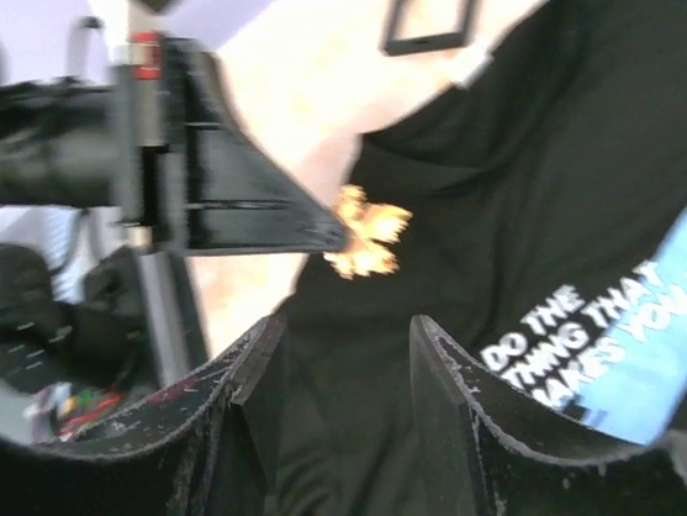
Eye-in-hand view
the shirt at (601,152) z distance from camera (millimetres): 305
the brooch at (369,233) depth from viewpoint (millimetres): 274
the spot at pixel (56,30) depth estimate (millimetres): 526
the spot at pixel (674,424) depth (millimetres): 248
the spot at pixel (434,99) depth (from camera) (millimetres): 376
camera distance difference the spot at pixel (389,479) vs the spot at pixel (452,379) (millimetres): 210
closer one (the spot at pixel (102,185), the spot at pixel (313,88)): spot at pixel (102,185)
